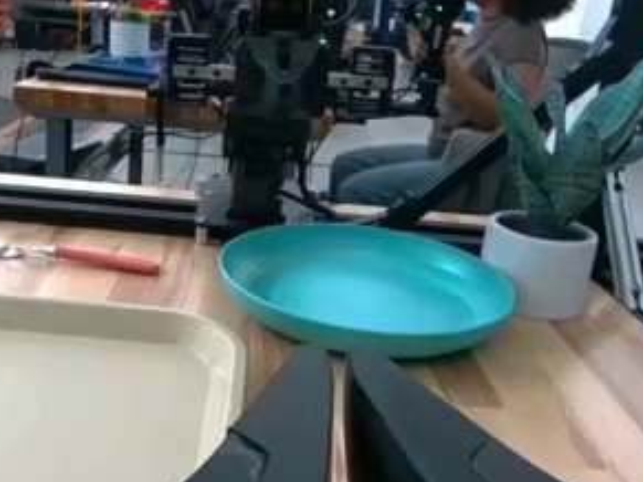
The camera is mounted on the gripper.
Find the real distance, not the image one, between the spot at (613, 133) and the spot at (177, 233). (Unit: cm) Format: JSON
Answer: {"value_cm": 42.8}
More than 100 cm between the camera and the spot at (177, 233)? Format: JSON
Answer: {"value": false}
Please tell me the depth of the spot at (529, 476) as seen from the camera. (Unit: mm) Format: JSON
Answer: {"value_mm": 67}
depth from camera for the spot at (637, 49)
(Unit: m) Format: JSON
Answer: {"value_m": 0.720}
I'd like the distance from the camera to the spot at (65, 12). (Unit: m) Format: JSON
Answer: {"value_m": 4.917}
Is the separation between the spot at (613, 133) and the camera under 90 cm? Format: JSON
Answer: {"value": true}
